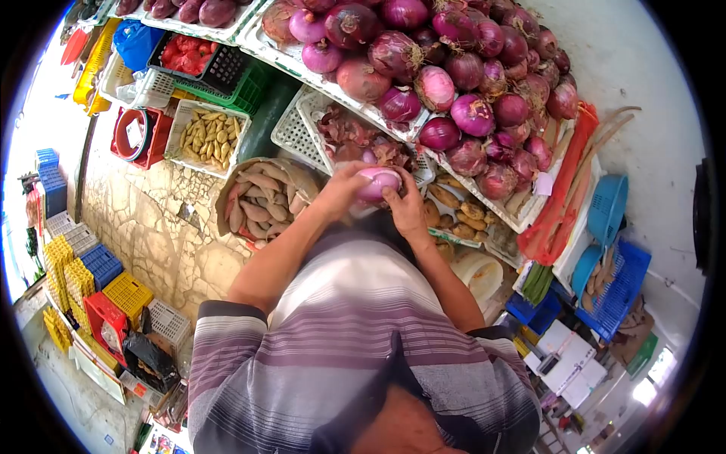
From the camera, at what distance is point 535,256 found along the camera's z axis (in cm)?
65.1

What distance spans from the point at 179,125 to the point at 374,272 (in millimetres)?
1336

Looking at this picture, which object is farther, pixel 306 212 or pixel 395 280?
pixel 306 212

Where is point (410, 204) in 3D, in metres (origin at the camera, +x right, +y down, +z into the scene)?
(0.103, -0.028, 0.444)

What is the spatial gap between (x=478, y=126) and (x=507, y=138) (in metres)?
0.110

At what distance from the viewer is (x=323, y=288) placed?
0.998 feet

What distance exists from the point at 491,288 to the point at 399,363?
1.524 meters

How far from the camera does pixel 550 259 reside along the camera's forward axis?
66.9 cm

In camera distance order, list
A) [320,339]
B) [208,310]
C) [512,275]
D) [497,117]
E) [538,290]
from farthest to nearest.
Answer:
[512,275] → [538,290] → [497,117] → [208,310] → [320,339]

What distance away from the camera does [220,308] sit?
28.8cm

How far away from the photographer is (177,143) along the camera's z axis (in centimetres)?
100.2

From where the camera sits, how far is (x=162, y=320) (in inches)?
47.67

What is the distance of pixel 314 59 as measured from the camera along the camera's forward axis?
1.157ft

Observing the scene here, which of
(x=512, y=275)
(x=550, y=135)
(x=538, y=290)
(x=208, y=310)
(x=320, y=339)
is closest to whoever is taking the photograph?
(x=320, y=339)

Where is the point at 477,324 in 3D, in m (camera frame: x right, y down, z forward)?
(0.239, 0.212, 0.383)

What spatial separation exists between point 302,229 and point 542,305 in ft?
7.329

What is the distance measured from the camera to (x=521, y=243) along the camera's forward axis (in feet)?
2.279

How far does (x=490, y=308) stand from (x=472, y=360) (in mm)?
2067

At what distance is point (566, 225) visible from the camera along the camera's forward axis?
61.7 cm

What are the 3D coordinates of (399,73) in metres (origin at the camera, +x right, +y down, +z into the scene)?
(0.087, -0.303, 0.410)

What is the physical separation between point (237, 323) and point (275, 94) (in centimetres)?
104.4

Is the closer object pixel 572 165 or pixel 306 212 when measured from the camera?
pixel 306 212

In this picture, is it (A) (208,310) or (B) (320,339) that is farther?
(A) (208,310)
